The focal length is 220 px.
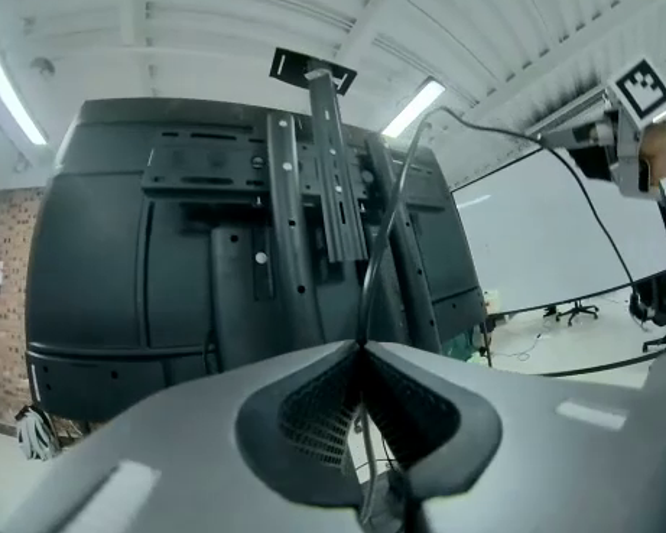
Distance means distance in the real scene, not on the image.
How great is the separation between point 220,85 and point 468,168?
3.77 meters

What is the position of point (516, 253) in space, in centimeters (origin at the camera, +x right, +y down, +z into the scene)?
(108.4, -4.6, 104.0)

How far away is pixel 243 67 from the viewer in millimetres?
1225

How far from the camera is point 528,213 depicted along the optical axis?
95.7cm

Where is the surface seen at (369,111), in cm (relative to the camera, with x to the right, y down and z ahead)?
(32.4, -148.4, 176.1)

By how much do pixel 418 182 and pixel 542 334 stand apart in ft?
10.68

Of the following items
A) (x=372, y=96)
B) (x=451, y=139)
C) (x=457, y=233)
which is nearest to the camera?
(x=457, y=233)

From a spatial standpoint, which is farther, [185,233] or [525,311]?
[525,311]

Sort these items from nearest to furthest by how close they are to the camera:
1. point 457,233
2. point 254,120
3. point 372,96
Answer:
point 254,120
point 457,233
point 372,96

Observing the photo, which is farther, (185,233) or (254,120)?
(254,120)

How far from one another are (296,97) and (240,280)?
6.553 ft

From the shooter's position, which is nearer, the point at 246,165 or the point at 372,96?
the point at 246,165

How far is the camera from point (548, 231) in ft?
2.88

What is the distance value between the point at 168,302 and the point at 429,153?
36.89 inches

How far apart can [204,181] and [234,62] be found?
1.73 meters

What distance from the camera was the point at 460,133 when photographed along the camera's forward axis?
2177 mm

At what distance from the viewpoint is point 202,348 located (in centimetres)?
32.3

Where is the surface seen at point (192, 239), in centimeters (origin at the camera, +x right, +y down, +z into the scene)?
(-24.9, -4.2, 35.5)

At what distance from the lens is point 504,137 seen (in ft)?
7.54

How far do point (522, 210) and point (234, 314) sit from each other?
58.04 inches

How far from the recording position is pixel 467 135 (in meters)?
2.23

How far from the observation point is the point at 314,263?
0.40 meters

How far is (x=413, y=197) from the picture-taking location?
0.48 meters
